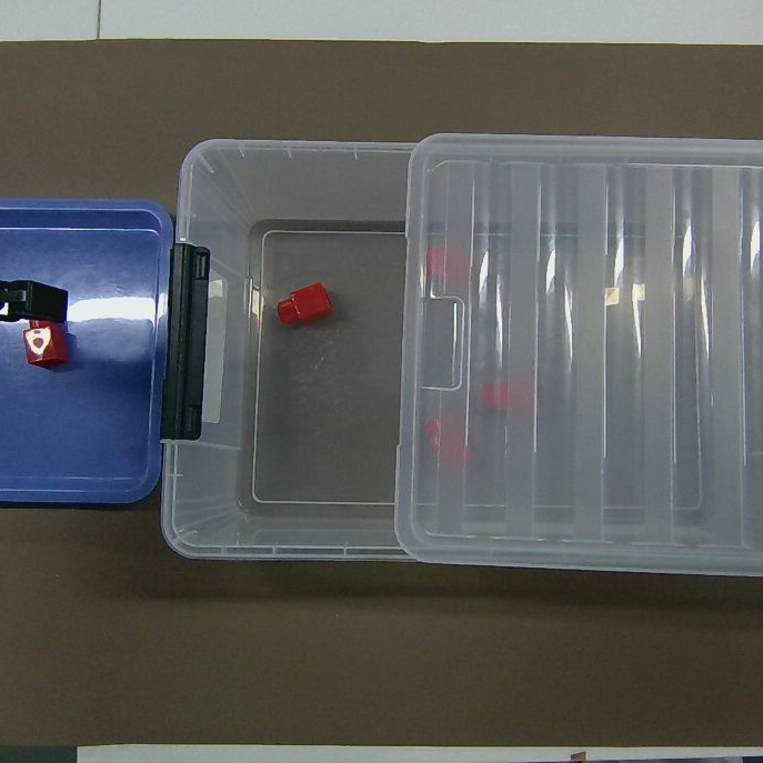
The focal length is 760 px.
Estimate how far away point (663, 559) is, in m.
0.654
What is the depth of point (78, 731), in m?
0.808
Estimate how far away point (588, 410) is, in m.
0.678
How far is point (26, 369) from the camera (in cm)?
84.6
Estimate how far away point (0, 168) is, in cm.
88.2
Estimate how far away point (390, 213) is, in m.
0.880
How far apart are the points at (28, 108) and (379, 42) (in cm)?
41.7
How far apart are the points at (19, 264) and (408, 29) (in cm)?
52.9
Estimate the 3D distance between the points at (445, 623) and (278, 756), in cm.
22.7
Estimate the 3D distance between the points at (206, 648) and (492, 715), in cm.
31.6
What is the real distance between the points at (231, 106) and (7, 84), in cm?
26.4
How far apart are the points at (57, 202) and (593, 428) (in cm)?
64.2
